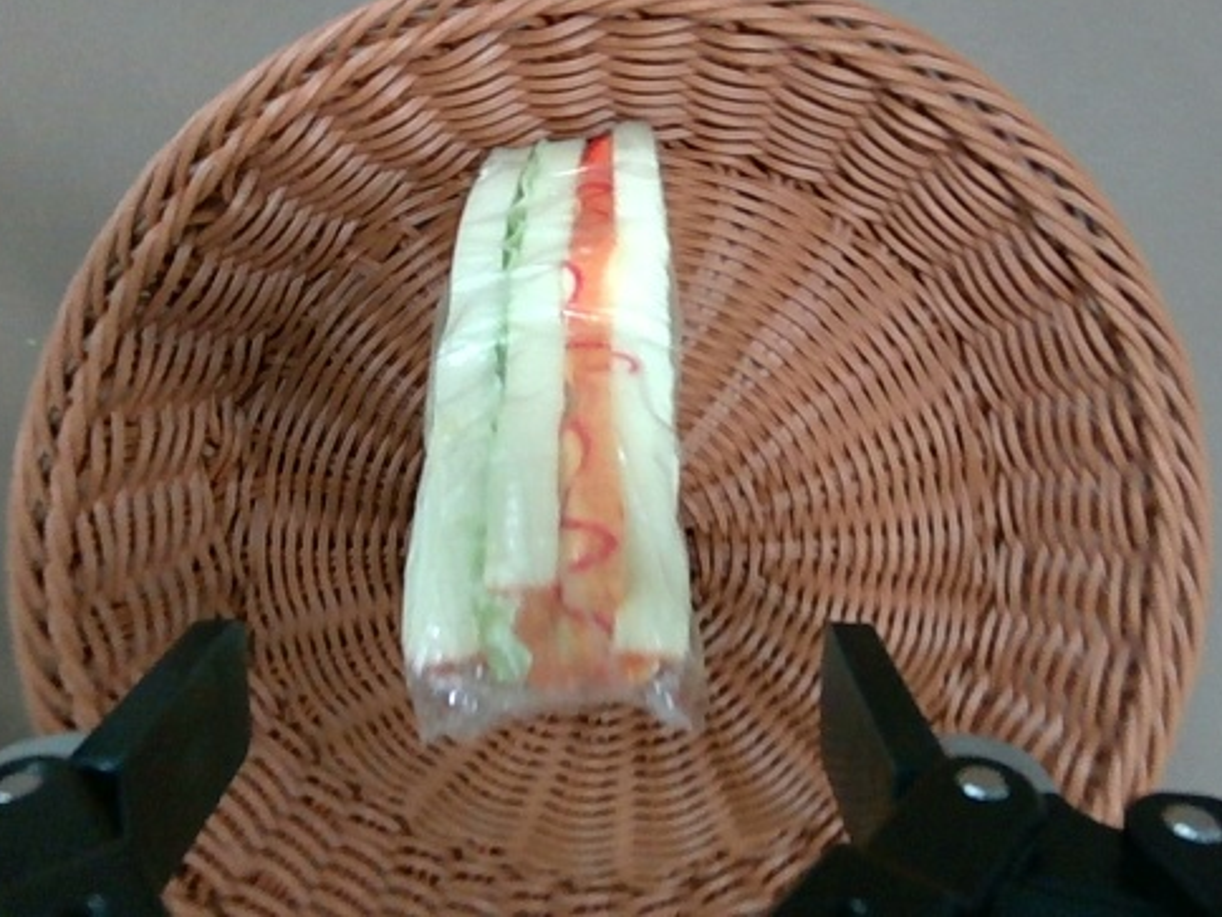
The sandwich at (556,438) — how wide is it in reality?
It measures about 49 millimeters.
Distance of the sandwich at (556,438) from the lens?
I'd estimate 185 millimeters.
